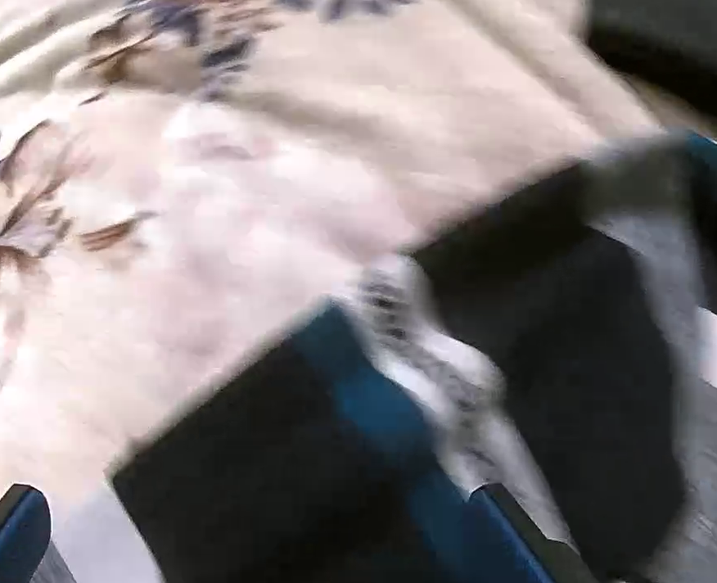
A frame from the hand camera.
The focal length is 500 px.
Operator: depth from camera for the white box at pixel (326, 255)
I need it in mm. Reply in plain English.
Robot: I don't see any white box in this image.
